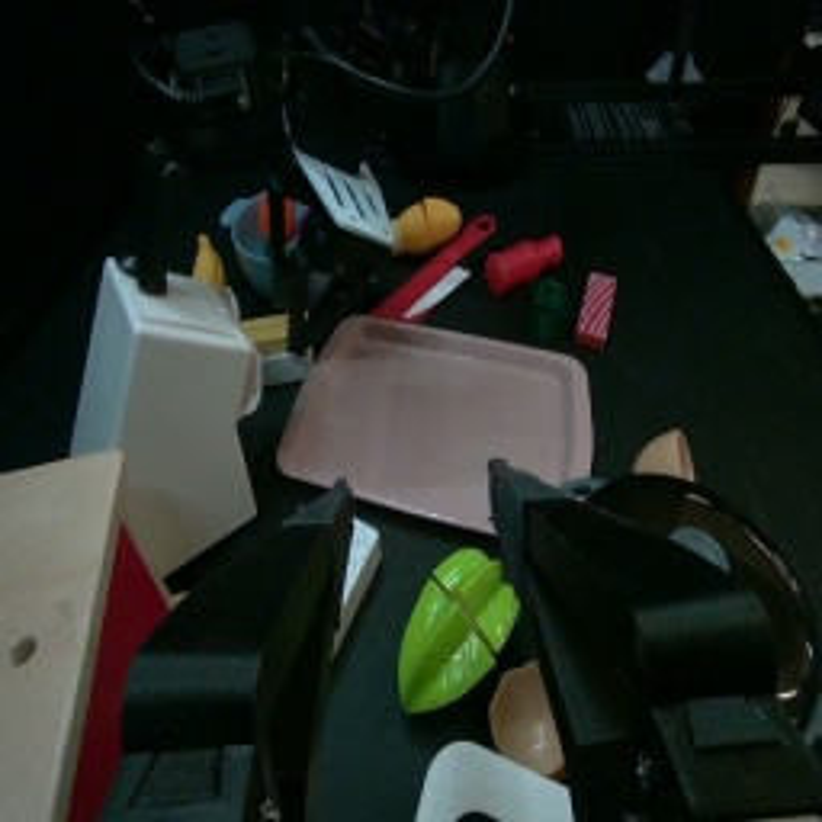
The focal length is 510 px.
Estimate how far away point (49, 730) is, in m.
0.16
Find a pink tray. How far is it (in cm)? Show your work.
Position in the image: (412, 419)
Edge pixels: (302, 385), (588, 460)
Span in pixels = √((588 - 302)² + (460 - 385)²) = 296 px
Real span ≈ 25.0 cm
Depth = focal length × real span / span in pixels = 510 × 25.0 / 296 = 43.1 cm
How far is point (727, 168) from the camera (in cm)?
66.6
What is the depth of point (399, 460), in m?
0.41
